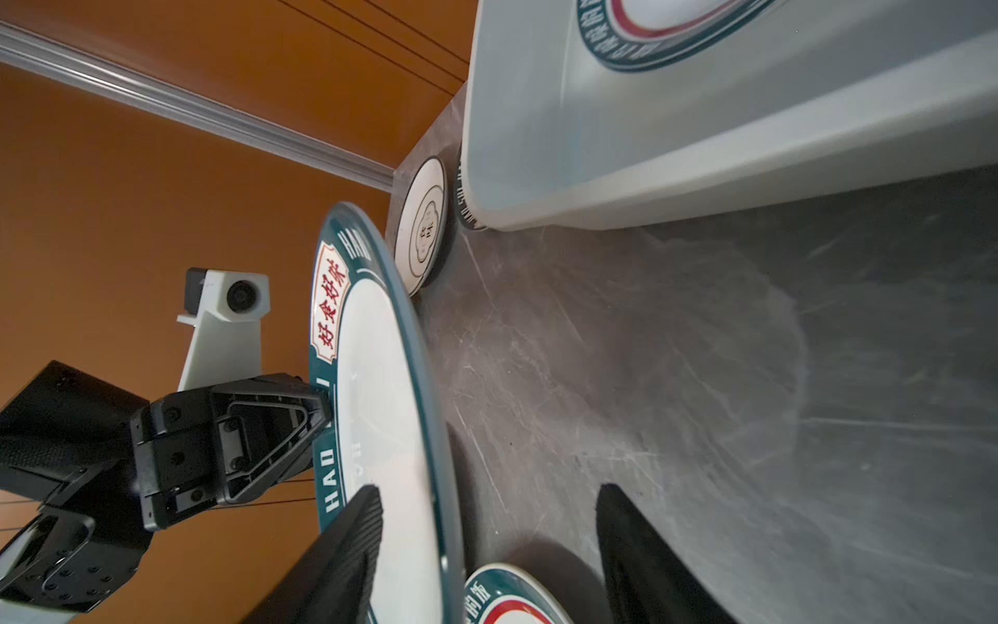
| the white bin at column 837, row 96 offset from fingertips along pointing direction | 19 millimeters. |
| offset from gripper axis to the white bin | Right: 73 millimeters; up: 90 millimeters. |
